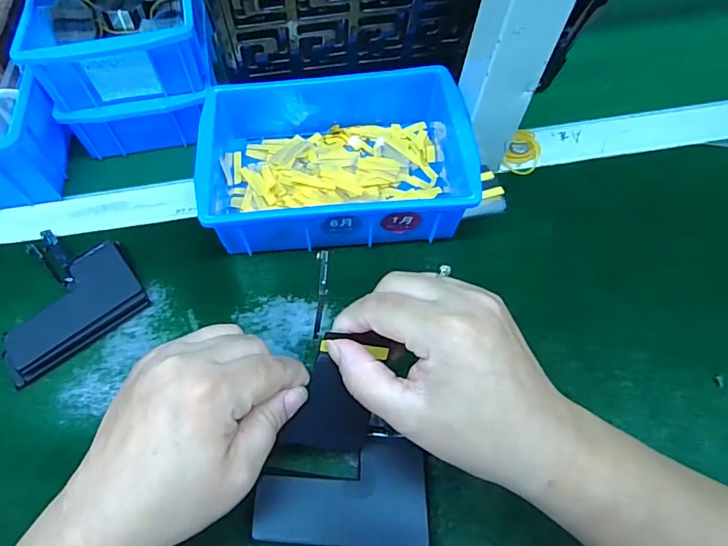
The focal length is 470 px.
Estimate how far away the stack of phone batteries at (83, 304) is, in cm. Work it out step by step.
Edge pixels: (3, 358), (134, 271)
Real size ≈ 12.0 cm
Size in pixels = √((134 - 3)² + (358 - 271)²) = 157 px
Depth = focal length · real size / size in pixels = 470 · 12.0 / 157 = 35.9 cm
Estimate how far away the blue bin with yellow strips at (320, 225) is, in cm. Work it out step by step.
Edge pixels: (193, 179), (480, 153)
Real size ≈ 23.5 cm
Size in pixels = √((480 - 193)² + (179 - 153)²) = 288 px
Depth = focal length · real size / size in pixels = 470 · 23.5 / 288 = 38.4 cm
